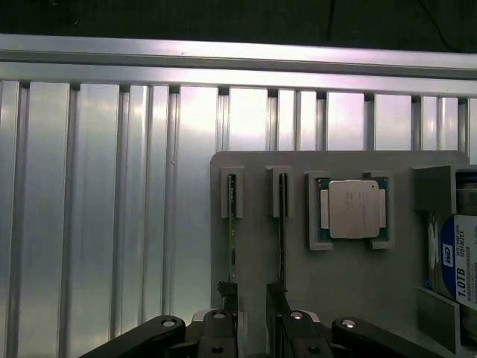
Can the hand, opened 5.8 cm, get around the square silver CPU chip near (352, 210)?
Yes
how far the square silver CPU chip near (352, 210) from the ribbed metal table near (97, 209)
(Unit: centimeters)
19.5 cm
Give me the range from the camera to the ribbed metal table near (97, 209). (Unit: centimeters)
23.0 cm
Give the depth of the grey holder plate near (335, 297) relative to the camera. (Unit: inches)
8.9 in
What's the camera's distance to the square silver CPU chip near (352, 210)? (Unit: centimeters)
21.5 cm
